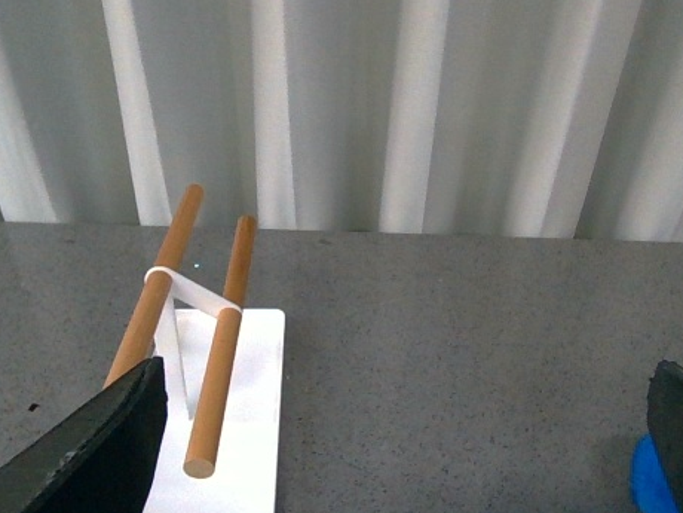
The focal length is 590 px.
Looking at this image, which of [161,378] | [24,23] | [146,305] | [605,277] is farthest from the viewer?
[605,277]

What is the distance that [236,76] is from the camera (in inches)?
24.75

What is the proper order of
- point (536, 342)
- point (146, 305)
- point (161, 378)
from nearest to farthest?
point (161, 378) < point (146, 305) < point (536, 342)

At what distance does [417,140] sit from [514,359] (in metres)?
0.253

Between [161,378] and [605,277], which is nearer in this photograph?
[161,378]

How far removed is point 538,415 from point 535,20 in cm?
38.9

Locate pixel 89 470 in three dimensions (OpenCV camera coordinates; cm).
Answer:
(-3.2, 2.7, 7.5)

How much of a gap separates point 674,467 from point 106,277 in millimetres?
586

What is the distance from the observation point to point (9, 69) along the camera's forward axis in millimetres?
589

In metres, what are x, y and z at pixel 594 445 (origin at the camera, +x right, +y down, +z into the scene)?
(0.189, 0.141, 0.438)

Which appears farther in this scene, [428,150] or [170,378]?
[428,150]

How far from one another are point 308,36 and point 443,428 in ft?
1.249

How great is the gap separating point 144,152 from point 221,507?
1.305ft

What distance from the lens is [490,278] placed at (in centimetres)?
62.6

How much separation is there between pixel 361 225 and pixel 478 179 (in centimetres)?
14.9

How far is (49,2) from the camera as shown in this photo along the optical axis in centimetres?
58.3

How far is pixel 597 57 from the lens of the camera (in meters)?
0.587

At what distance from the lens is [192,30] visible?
23.31 inches

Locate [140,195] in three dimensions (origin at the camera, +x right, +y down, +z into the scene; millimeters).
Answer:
(-228, -69, 675)

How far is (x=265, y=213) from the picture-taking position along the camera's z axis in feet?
2.279

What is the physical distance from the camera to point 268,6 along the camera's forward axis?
555 millimetres

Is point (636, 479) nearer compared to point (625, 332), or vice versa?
point (636, 479)

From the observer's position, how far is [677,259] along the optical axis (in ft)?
2.212
